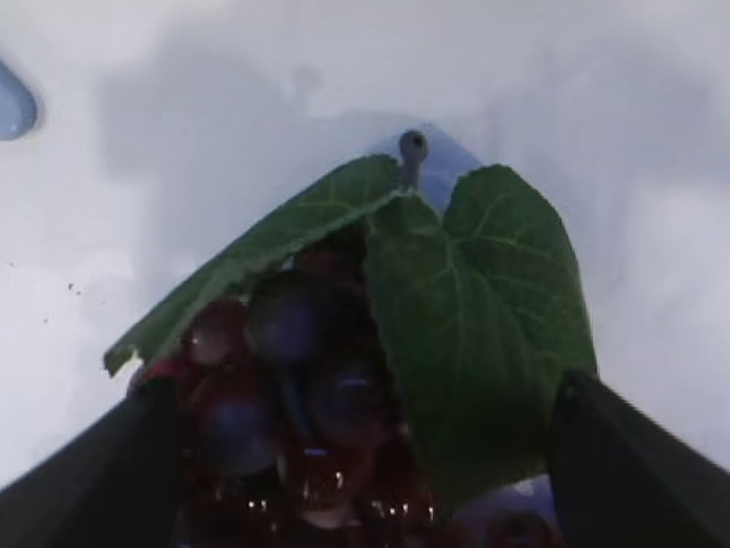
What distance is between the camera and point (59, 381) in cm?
19.1

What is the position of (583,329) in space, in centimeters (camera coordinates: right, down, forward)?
(4.5, 1.2, 13.5)

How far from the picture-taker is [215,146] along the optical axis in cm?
17.0

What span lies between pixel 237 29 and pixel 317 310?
0.284 ft

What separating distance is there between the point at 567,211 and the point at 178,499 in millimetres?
116

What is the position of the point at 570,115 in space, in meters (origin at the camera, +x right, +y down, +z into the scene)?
(0.052, -0.040, 0.163)

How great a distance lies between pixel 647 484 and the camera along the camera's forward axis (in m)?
0.085

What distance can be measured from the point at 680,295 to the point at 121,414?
14.3 centimetres

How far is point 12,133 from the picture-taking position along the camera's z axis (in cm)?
16.8

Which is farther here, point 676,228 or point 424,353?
point 676,228

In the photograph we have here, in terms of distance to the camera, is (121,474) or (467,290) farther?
(467,290)

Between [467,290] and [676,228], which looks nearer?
[467,290]

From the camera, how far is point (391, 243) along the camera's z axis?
108 mm

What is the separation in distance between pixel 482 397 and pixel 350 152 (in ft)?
0.270

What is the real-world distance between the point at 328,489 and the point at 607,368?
0.098 m

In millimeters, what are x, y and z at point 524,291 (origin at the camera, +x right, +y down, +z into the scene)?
(31, 3, 128)

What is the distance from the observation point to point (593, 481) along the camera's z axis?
10.1cm

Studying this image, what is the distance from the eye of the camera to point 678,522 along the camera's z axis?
77 mm

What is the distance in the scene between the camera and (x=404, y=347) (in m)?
0.103

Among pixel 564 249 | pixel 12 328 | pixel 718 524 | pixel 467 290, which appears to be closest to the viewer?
pixel 718 524

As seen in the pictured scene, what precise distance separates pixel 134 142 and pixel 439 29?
0.276 ft

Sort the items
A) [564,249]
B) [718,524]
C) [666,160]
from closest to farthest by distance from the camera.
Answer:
[718,524] → [564,249] → [666,160]

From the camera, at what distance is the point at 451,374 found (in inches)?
4.21
